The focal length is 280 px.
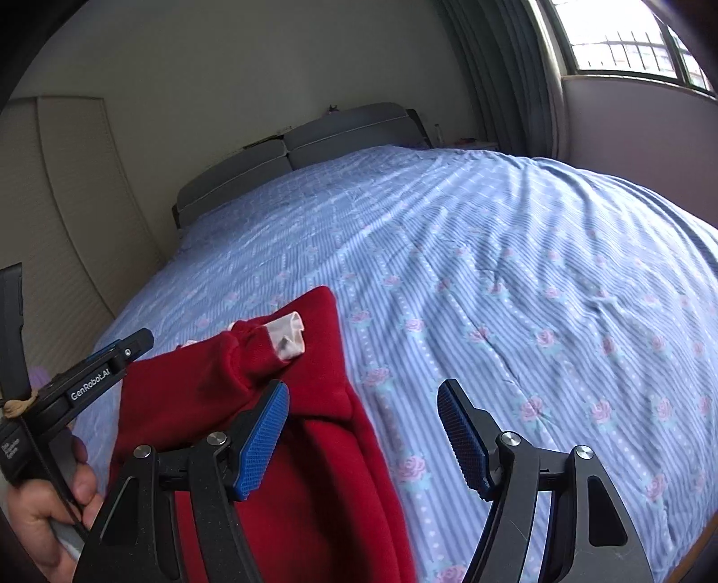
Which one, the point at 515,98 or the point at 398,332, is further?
the point at 515,98

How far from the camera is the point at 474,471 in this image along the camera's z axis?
0.210 ft

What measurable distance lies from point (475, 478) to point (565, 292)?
0.265m

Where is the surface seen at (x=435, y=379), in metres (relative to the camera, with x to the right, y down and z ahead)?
(0.060, 0.060, 0.221)

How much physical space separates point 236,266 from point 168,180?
1.933 m

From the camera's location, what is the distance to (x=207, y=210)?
1567mm

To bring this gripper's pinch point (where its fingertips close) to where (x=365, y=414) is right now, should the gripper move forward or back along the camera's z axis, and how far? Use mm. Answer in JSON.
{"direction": "forward", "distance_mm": 74}

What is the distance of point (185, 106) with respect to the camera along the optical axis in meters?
1.381

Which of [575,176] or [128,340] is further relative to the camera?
[575,176]

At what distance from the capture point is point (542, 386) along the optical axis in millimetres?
183

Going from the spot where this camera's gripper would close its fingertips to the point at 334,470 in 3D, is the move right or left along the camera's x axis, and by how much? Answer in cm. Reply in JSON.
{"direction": "left", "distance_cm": 2.0}

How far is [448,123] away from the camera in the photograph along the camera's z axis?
185.5 cm

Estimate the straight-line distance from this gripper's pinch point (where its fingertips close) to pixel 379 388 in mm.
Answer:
105

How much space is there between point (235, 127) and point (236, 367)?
215.3cm

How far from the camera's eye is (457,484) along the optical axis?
153mm

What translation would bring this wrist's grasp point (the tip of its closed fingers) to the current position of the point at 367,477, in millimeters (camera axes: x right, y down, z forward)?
(2, 74, 28)

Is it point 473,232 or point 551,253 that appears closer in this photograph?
point 551,253

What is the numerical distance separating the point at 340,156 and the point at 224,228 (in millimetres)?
868

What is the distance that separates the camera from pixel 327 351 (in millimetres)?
239

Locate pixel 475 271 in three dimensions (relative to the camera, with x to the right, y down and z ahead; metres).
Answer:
(0.137, -0.045, 0.316)

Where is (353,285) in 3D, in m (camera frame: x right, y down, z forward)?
(-0.013, -0.029, 0.357)

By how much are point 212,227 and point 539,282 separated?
146.9 cm

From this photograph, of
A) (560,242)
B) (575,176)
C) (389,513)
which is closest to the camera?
(389,513)

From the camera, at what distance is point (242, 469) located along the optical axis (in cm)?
6.0

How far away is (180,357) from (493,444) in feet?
1.071

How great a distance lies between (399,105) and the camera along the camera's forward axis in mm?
1596

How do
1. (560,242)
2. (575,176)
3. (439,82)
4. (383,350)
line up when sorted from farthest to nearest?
1. (439,82)
2. (575,176)
3. (560,242)
4. (383,350)
